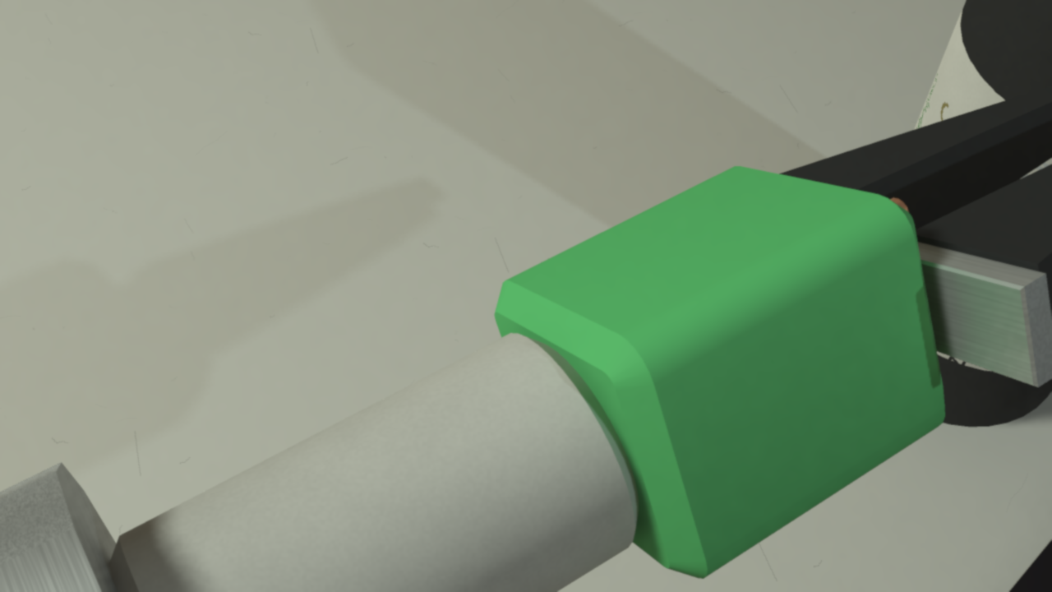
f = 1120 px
the depth at the surface at x=971, y=384, in centimetres? No need to be exact. Return JSON.
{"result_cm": 41}
For the log: distance between the surface at x=377, y=552 and the surface at x=902, y=242, in centimetres? No need to be exact. Return JSON.
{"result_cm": 10}
From the camera's viewpoint, is the surface at x=106, y=558 closer in than the surface at x=897, y=445? Return JSON.
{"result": true}
Is the camera closer to the surface at x=902, y=242 than to the surface at x=269, y=47? Return JSON.
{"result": true}
Which is further into the scene, the surface at x=377, y=552 or the surface at x=1017, y=69? Return JSON.
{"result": "surface at x=1017, y=69"}
For the log: distance between the surface at x=897, y=445 and the surface at x=269, y=47, in centimetres? No need to be exact. Return JSON.
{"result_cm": 44}
